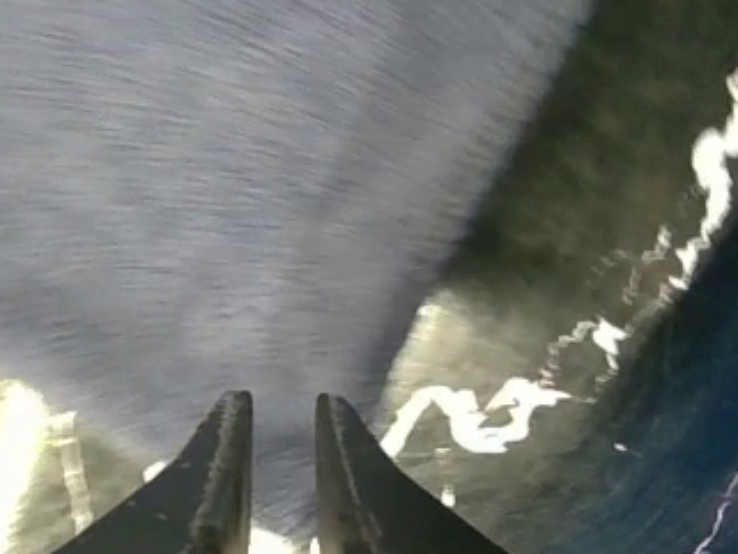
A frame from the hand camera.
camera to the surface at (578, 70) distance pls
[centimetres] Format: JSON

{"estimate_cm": 15.4}

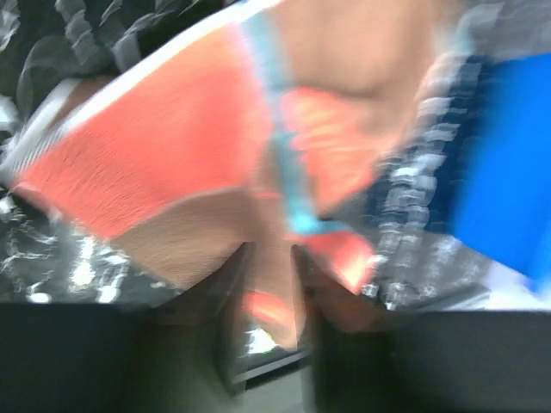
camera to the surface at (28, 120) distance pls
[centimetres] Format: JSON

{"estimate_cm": 15.1}

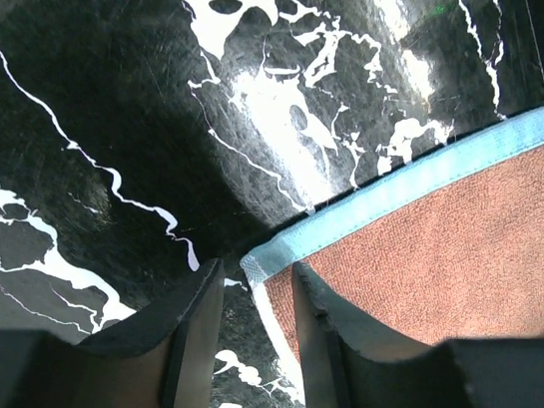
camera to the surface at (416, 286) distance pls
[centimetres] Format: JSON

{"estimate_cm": 17.8}

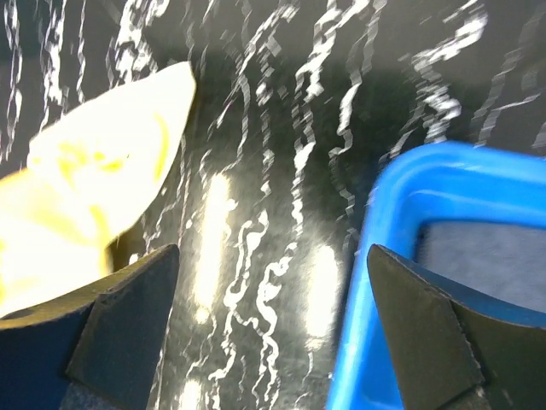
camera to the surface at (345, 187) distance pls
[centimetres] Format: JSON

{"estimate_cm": 35.3}

